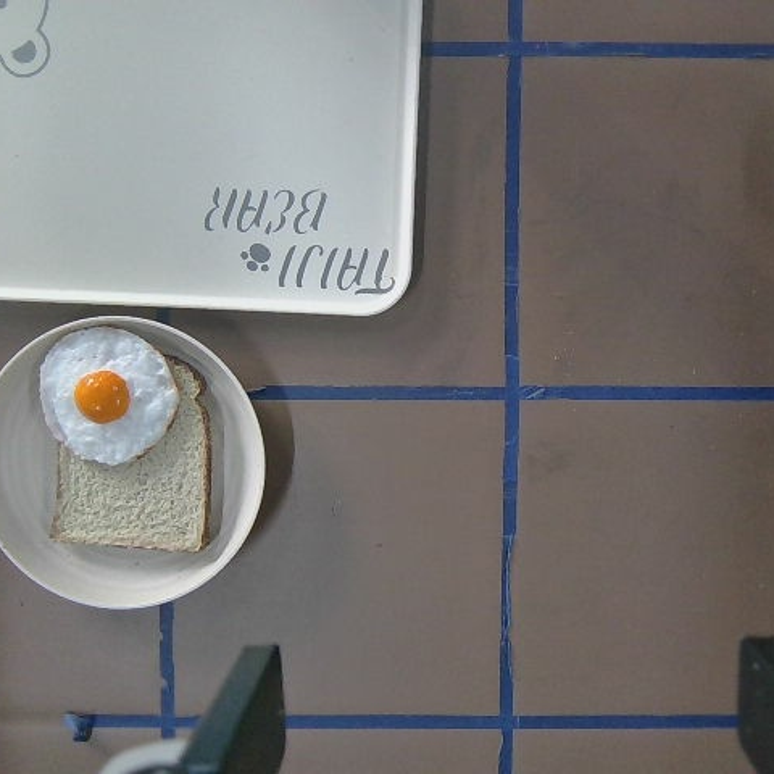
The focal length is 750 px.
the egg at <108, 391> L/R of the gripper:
left
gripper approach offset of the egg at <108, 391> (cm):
33
